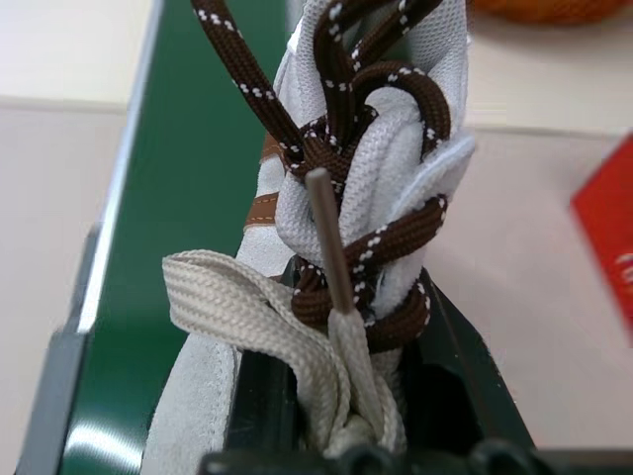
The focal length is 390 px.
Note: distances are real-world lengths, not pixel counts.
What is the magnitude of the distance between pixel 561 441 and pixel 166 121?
0.825ft

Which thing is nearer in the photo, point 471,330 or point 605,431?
point 471,330

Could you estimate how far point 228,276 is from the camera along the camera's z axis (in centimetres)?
6.8

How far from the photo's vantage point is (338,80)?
0.198 feet

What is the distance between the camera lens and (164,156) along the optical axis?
186mm

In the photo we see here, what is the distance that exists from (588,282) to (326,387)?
233 millimetres

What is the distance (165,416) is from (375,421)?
0.043 m

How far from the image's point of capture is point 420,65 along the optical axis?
7.6 centimetres

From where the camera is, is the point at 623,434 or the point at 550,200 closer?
the point at 623,434

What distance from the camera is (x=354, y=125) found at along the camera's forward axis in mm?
65

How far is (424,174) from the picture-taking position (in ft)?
0.198

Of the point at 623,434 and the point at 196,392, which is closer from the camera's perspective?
the point at 196,392

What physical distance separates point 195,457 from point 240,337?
0.084ft

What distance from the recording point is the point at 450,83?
0.240ft

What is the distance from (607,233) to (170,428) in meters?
0.257

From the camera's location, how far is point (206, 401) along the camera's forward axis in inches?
2.70

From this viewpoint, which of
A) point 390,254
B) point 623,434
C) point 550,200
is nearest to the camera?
point 390,254

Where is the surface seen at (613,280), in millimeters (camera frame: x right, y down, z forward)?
(175, 25, 225)

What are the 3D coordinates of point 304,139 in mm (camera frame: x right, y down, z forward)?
(-2, -17, 68)

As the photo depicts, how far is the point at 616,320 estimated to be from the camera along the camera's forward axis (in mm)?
216

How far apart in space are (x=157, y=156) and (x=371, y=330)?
6.28 inches

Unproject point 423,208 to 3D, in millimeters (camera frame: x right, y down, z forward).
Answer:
(17, -5, 61)

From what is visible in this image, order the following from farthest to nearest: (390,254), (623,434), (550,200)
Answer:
(550,200)
(623,434)
(390,254)
